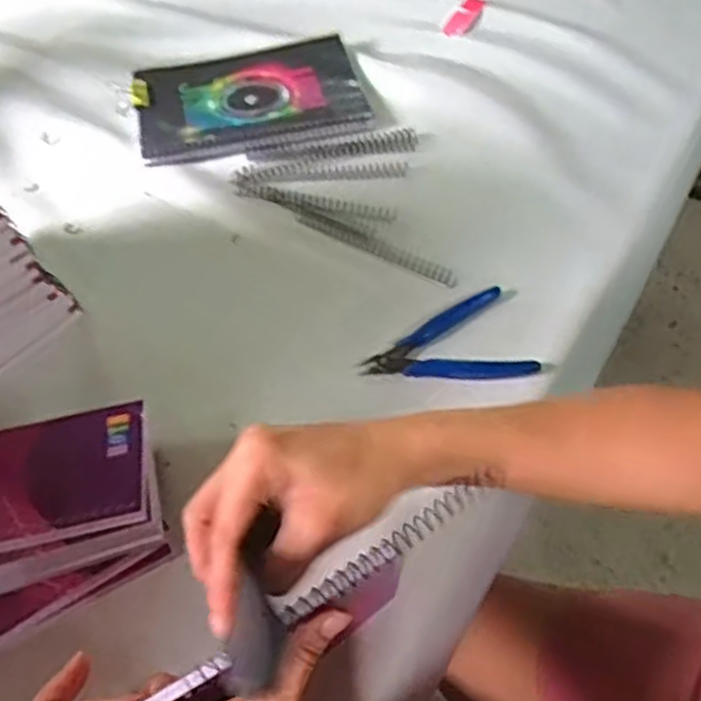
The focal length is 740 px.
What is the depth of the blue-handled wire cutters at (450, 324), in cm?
54.4
